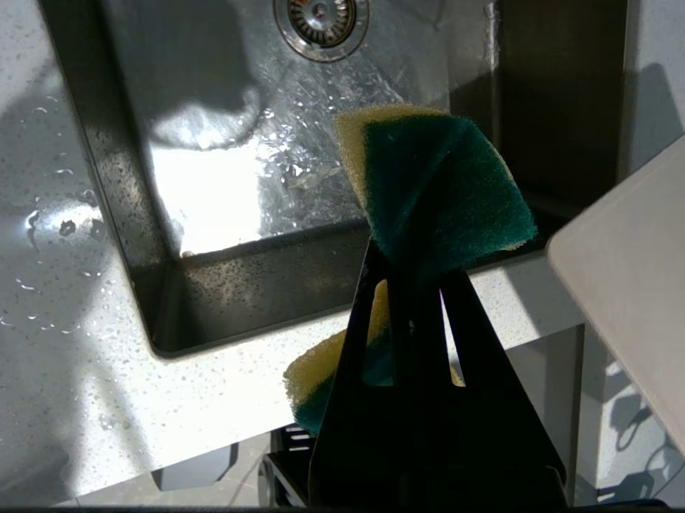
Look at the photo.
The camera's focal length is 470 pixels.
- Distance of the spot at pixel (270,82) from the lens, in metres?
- 0.555 metres
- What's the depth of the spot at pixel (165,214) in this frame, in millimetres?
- 550 millimetres
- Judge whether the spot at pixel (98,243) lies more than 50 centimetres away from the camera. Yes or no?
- no
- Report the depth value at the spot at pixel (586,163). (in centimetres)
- 52.7 centimetres
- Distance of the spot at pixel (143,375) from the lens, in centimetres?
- 38.2 centimetres
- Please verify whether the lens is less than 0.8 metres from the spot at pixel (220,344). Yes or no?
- yes
